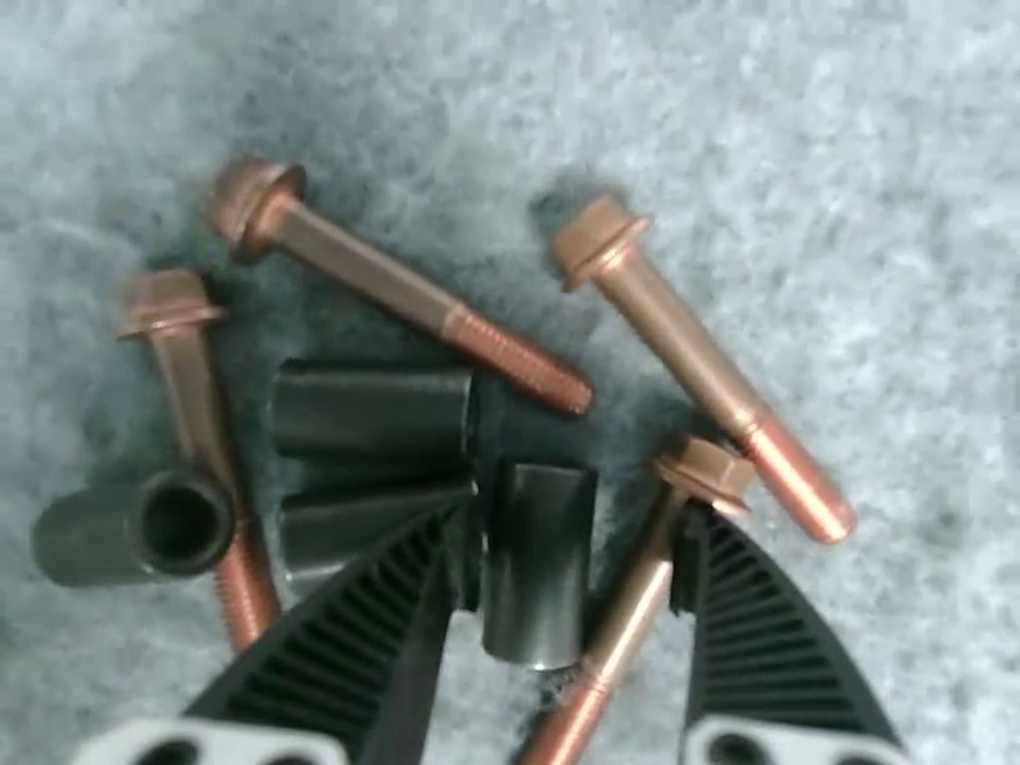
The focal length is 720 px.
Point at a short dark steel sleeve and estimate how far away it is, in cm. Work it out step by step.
Pixel: (537, 576)
Endpoints: (526, 665), (546, 466)
Size in the image = √((546 - 526)² + (665 - 466)²) = 200 px
True size ≈ 3.4 cm
Distance = focal length · true size / size in the image = 720 · 3.4 / 200 = 12.2 cm
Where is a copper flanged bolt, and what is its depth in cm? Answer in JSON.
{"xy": [630, 623], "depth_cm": 12.7}
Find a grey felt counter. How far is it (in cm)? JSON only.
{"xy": [893, 192], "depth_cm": 12.7}
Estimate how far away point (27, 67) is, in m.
0.128
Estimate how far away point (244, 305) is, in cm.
13.0
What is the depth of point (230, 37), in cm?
12.7
